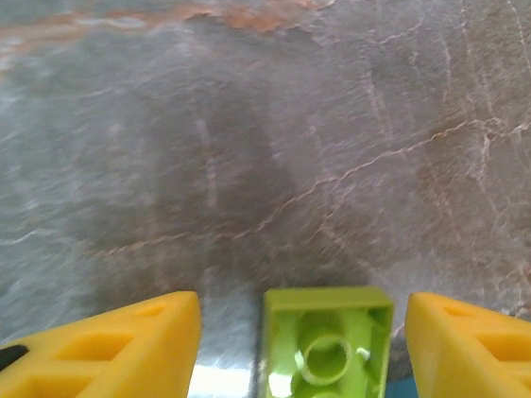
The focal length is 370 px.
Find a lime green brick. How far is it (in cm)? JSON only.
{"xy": [326, 336], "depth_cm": 9.1}
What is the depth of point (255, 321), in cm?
10.1
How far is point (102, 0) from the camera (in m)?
0.08
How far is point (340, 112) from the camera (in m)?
0.10
